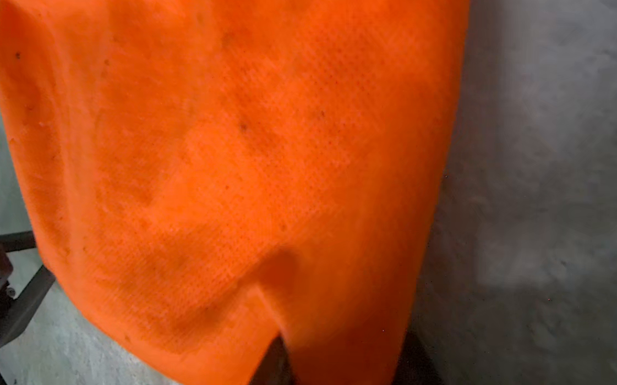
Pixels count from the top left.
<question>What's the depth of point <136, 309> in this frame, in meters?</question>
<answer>About 0.134 meters</answer>
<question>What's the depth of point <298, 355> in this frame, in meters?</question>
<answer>About 0.090 meters</answer>
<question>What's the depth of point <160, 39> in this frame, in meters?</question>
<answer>About 0.111 meters</answer>
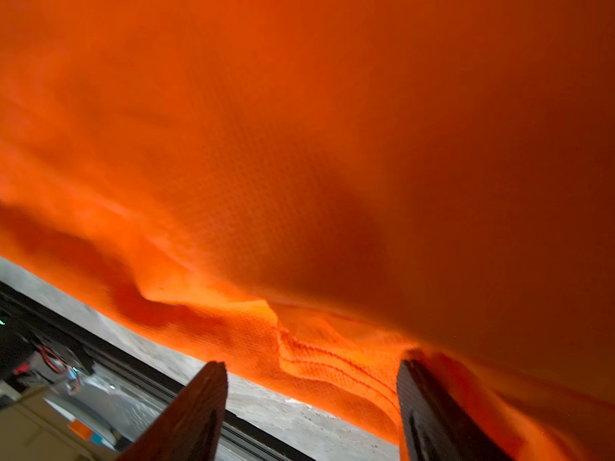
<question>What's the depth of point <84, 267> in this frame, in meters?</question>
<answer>About 0.121 meters</answer>
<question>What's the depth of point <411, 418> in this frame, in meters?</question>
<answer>About 0.091 meters</answer>
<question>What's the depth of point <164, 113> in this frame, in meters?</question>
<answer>About 0.065 meters</answer>
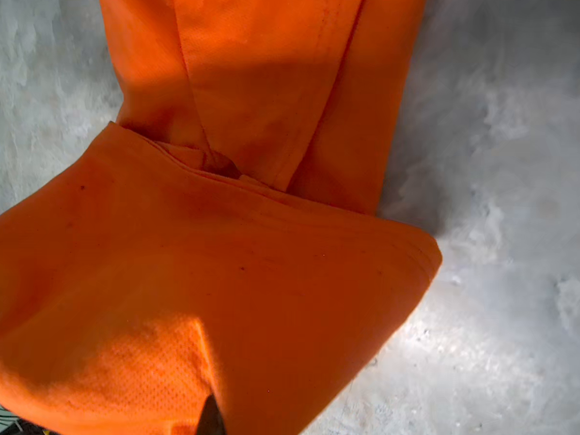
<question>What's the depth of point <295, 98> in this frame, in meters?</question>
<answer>About 0.168 meters</answer>
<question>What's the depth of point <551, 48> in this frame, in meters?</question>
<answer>About 0.135 meters</answer>
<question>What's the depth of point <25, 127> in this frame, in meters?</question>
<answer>About 0.332 meters</answer>
